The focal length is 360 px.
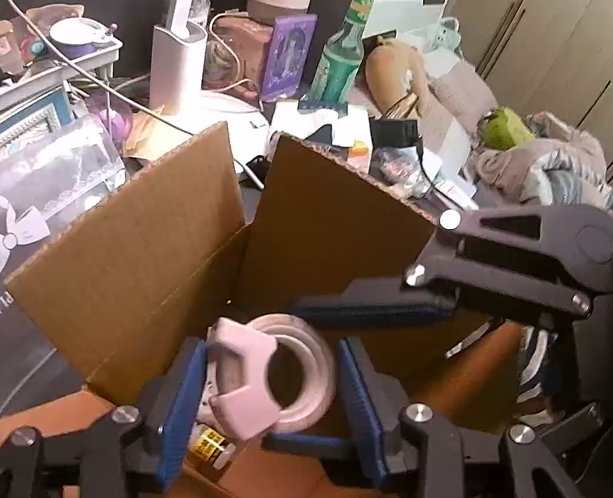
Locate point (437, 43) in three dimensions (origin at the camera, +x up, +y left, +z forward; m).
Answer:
(1.151, -0.766, 1.697)

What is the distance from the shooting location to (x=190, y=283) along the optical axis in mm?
195

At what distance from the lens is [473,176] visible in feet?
3.562

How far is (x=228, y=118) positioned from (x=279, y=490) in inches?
16.27

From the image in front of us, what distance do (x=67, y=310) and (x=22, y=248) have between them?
141 millimetres

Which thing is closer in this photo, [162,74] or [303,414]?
[303,414]

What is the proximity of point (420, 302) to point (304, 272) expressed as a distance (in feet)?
0.406

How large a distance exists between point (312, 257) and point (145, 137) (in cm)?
25.3

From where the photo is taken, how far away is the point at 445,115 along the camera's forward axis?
1.007 m

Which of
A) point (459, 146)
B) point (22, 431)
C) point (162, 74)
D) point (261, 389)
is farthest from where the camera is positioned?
point (459, 146)

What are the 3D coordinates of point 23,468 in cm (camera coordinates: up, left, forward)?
(-4.7, 5.8, 4.6)

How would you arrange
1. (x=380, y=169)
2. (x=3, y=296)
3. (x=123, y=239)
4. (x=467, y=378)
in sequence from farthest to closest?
(x=380, y=169) → (x=3, y=296) → (x=467, y=378) → (x=123, y=239)

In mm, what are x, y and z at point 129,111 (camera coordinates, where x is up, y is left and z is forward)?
(155, 193, 344)

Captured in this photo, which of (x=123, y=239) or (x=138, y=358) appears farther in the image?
(x=138, y=358)

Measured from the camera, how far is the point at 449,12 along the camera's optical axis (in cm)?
192.1

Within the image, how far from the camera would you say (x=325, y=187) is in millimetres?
183

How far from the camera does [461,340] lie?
0.190 m

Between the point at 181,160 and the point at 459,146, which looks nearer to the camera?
the point at 181,160

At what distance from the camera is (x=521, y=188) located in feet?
3.014

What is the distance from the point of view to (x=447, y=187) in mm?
506

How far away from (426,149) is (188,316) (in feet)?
1.411

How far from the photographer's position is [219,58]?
440mm

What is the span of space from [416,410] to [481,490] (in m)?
0.030
